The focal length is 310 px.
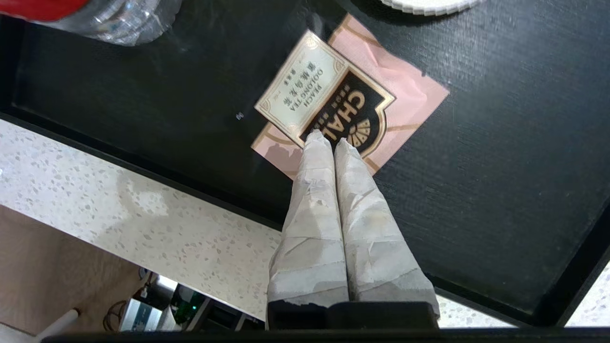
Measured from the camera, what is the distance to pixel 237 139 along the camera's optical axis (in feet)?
0.568

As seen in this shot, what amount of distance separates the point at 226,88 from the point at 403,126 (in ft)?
0.321

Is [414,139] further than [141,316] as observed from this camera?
No

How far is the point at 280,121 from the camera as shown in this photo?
0.556 ft

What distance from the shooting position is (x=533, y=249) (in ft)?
0.576

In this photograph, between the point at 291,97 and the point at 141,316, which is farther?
the point at 141,316

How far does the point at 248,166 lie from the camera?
0.176 metres

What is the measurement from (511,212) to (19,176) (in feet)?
0.954

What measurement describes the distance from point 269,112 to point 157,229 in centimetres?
10.3

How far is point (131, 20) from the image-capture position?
134 millimetres

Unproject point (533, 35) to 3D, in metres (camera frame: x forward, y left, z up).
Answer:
(0.150, -0.112, 0.068)

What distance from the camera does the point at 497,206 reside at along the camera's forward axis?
0.564 ft

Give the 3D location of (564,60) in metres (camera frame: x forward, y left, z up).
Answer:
(0.151, -0.128, 0.056)

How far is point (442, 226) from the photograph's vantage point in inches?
6.95

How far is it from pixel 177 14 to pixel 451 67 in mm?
145

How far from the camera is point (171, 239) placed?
0.193 meters

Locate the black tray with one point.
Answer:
[500,167]
